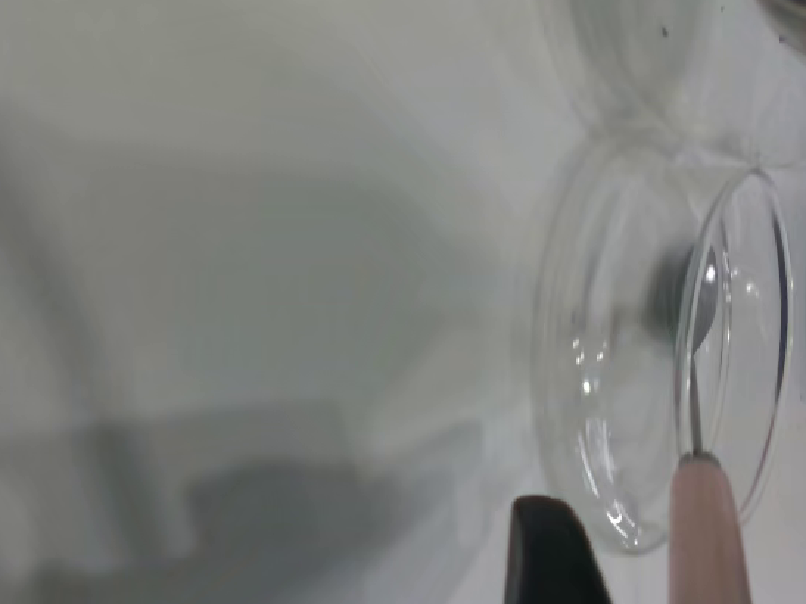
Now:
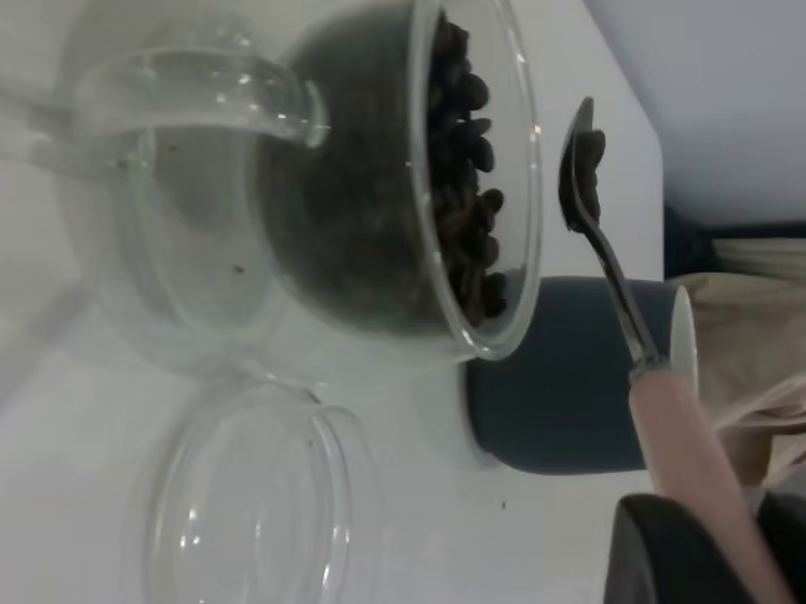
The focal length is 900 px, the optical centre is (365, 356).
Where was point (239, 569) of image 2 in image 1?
[614, 415]
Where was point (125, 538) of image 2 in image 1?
[522, 326]
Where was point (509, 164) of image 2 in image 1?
out of view
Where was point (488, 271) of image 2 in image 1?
out of view
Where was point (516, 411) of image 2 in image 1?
out of view
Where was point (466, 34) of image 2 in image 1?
out of view
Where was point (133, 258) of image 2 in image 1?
out of view
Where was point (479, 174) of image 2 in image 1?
out of view
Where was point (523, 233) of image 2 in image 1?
out of view
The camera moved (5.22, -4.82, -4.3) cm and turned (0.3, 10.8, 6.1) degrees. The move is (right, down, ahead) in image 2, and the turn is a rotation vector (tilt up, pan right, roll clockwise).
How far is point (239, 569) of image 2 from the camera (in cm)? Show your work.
In image 1: (614, 415)
Lens distortion: small
Corrected for the turn = (614, 415) rotated by (-0.3, -10.8, -6.1) degrees = (444, 401)
Disparity in x = 444 − 239 = 205 px
Pixels from centre = 444 − 365 = 79 px
Depth = (focal length × move right − pixels from centre × move ahead) / disparity = (900 × 5.22 − 79 × (-4.3)) / 205 = (4698 − (-339.7)) / 205 = 5037.7 / 205 = 24.6 cm
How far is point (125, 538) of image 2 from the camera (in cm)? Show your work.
In image 1: (522, 326)
Lens distortion: small
Corrected for the turn = (522, 326) rotated by (-0.3, -10.8, -6.1) degrees = (347, 324)
Disparity in x = 347 − 125 = 222 px
Pixels from centre = 347 − 365 = -18 px
Depth = (focal length × move right − pixels from centre × move ahead) / disparity = (900 × 5.22 − (-18) × (-4.3)) / 222 = (4698 − 77.4) / 222 = 4620.6 / 222 = 20.8 cm
